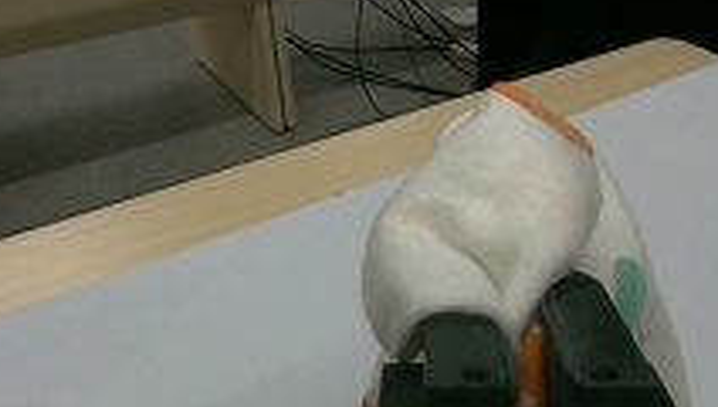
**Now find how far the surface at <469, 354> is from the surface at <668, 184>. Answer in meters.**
About 0.392 m

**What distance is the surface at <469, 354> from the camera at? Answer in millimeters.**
About 83 mm

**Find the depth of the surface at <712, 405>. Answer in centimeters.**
About 29.1 cm

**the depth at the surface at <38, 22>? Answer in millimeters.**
About 1583 mm

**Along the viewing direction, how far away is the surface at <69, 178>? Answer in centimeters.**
About 181.4 cm

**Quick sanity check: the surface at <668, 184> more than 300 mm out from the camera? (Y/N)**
Y

